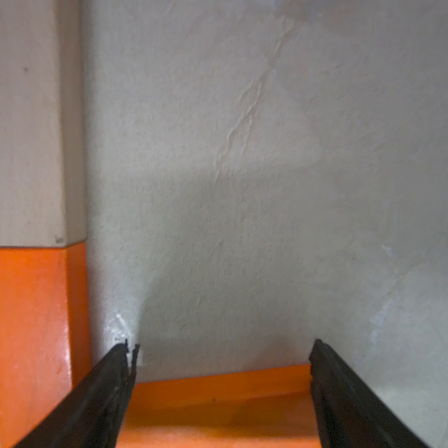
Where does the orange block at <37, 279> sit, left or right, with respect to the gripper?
Left
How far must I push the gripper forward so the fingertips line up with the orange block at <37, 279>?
0.008 metres
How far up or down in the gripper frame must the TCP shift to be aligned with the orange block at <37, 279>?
Up: 0.031 metres
